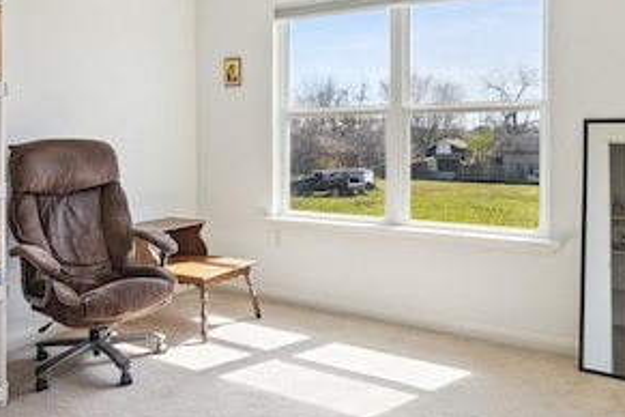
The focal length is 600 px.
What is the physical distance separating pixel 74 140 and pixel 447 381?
243cm

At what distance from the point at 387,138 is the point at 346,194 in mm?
518

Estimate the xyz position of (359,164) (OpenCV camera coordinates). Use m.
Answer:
(0.33, -0.33, 4.23)

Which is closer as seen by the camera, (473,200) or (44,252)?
(44,252)

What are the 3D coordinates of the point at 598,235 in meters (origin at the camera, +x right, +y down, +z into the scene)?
(1.52, 0.12, 3.32)

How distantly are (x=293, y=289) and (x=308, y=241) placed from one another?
0.37m

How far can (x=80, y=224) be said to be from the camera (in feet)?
11.4

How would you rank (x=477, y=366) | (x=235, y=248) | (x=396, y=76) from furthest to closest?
1. (x=235, y=248)
2. (x=396, y=76)
3. (x=477, y=366)

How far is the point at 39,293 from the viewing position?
301 cm

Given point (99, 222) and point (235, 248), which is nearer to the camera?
point (99, 222)

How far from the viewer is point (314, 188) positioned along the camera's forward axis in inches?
175

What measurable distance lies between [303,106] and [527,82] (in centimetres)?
161

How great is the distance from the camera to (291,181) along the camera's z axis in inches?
179

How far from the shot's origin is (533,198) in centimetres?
359

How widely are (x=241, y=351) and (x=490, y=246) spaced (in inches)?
61.1

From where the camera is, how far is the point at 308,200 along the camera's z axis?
4.48m

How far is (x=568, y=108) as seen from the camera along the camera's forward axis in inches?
132

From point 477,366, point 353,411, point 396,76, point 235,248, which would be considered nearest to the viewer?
point 353,411

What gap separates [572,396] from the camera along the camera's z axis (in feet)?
9.79

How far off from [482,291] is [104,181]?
7.67ft

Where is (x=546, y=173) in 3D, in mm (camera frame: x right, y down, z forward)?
(1335, -222, 3491)

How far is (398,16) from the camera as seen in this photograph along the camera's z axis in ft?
12.8
